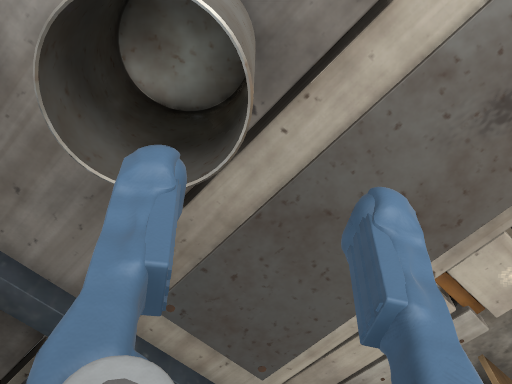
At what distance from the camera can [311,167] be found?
0.304m

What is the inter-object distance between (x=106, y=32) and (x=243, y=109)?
0.318 ft

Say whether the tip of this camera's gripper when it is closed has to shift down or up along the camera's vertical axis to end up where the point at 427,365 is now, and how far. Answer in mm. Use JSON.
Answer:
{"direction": "down", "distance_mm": 29}

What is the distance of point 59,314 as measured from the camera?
347mm

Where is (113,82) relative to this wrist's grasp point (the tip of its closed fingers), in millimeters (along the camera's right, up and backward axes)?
(-85, 66, -128)

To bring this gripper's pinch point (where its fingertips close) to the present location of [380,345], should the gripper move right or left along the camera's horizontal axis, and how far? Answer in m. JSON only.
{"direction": "right", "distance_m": 0.025}

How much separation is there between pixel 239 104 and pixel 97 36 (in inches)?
3.21

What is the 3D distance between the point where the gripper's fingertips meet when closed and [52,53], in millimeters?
117

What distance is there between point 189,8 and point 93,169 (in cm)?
12.4

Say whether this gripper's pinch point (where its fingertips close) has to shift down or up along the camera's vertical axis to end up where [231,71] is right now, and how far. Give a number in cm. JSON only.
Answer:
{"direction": "up", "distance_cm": 7.8}

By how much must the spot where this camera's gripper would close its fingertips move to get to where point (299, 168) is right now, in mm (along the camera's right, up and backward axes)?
(27, 19, -186)

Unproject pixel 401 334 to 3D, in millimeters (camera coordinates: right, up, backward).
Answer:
(30, -29, -91)

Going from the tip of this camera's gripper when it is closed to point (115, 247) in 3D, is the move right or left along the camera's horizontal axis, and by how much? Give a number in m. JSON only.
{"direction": "left", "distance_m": 0.031}

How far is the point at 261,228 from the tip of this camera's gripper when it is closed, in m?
0.207

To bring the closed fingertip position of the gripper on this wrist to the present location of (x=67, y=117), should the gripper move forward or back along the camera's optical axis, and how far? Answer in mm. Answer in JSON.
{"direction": "forward", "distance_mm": 70}

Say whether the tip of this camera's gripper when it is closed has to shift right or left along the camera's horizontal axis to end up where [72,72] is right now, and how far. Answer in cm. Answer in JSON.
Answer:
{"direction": "left", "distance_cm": 8.8}

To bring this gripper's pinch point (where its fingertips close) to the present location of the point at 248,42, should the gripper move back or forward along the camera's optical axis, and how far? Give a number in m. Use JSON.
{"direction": "forward", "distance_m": 0.075}

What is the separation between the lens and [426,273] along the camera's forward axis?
10.3cm

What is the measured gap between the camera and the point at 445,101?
28.1cm

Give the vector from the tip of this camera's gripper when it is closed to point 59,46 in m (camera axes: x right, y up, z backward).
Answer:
(-0.085, 0.063, -0.059)
